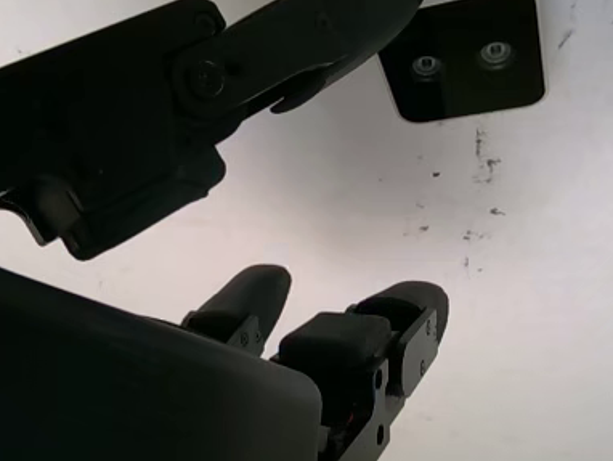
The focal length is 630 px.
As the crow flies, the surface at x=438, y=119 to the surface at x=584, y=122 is 50 mm.
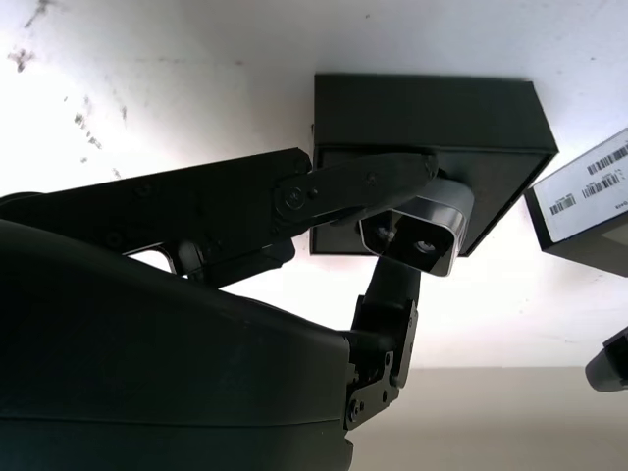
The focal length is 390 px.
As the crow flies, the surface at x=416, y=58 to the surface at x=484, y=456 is 1110 mm.
